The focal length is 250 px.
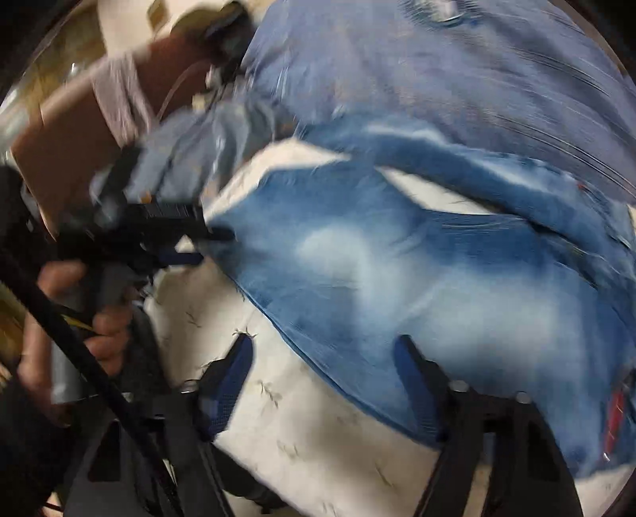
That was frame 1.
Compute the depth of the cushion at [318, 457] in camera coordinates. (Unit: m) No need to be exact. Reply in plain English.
Its depth is about 0.11 m.

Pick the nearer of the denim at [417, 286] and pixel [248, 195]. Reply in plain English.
Closer: the denim at [417, 286]

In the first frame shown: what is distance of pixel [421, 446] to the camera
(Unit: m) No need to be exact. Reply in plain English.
Looks like 0.10 m.

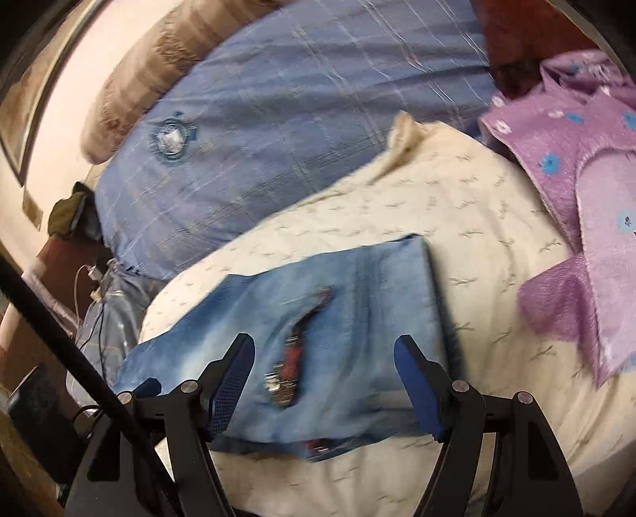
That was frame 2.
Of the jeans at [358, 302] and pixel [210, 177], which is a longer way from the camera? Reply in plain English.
Pixel [210, 177] is further.

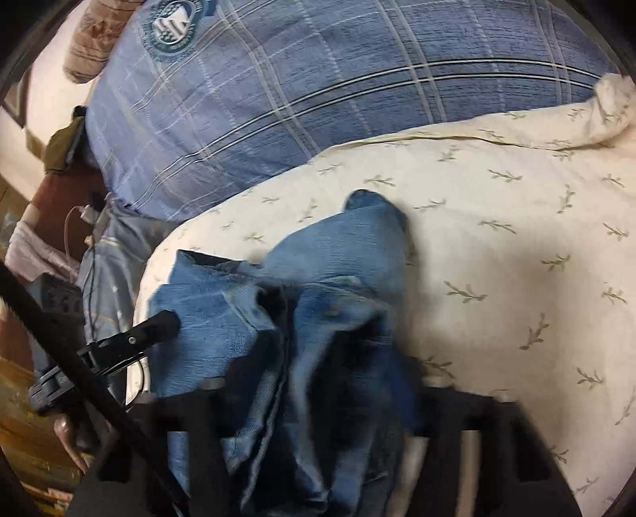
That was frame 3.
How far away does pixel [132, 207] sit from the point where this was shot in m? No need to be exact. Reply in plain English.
0.48 m.

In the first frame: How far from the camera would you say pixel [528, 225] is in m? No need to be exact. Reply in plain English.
About 0.14 m.

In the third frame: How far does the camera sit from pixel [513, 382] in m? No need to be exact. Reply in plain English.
That's 0.10 m.

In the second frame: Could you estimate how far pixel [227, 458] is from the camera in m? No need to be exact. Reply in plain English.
It's 0.22 m away.

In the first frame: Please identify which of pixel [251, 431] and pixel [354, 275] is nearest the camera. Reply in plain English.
Pixel [251, 431] is the nearer one.

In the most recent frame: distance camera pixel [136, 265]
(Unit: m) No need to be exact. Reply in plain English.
Around 0.45 m.

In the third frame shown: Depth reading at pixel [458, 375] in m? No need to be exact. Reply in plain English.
It's about 0.12 m away.

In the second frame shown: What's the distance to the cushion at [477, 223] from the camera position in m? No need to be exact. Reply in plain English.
The cushion at [477, 223] sits about 0.24 m away.

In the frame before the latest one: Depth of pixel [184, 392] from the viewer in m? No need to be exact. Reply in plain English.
0.07 m.

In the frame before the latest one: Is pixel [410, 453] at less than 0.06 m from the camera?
no

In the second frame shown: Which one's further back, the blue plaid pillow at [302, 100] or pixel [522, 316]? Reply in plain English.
Looks like the blue plaid pillow at [302, 100].

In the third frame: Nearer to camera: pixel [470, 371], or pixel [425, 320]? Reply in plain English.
Pixel [470, 371], by the look of it.

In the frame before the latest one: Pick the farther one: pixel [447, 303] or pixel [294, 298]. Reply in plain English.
Pixel [294, 298] is more distant.

